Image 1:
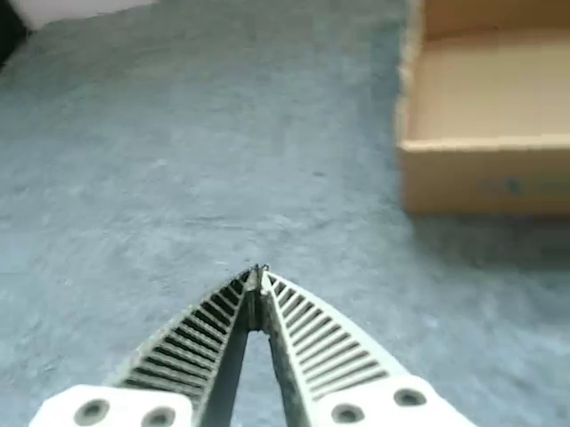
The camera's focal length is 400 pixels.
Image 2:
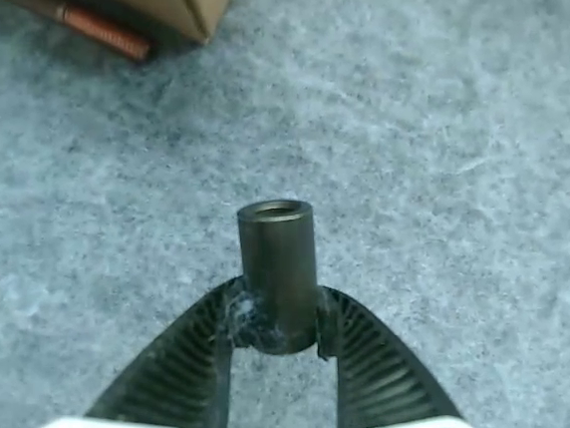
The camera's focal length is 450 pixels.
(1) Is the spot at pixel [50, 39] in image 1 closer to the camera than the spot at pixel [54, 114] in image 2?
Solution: No.
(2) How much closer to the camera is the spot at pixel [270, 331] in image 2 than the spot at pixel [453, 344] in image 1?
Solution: 6.0 cm.
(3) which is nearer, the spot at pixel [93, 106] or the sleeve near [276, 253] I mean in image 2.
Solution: The sleeve near [276, 253].
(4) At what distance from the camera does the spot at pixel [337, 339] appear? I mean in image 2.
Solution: 10.2 cm.
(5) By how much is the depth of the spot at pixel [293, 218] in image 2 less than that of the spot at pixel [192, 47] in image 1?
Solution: 26.8 cm.
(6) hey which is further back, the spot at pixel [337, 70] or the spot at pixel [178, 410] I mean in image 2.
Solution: The spot at pixel [337, 70].
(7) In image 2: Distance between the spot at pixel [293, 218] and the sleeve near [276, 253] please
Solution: 0.9 cm.
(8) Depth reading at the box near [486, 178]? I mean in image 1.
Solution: 16.9 cm.
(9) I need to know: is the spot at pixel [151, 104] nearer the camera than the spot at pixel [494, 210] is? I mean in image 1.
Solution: No.
